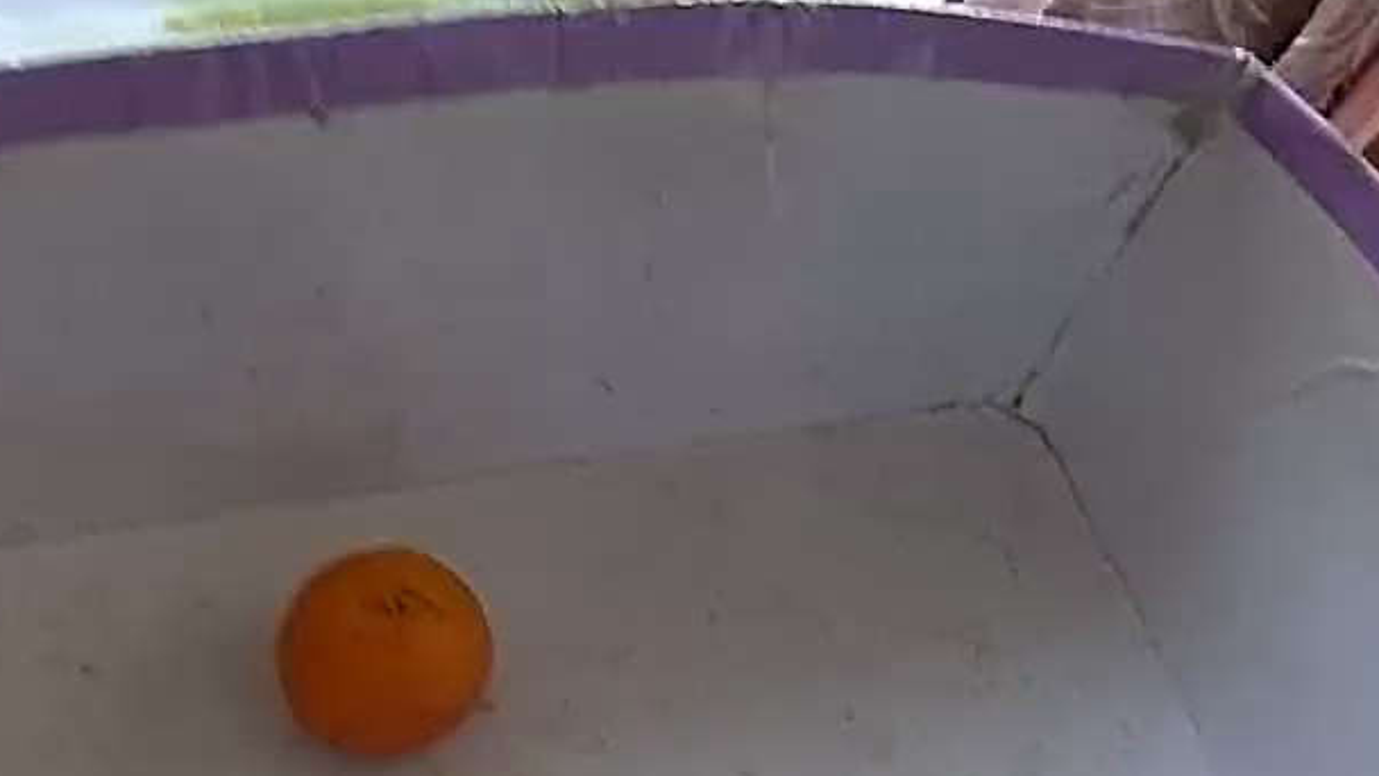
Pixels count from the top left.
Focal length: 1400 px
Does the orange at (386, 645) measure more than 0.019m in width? yes
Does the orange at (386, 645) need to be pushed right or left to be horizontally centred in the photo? right
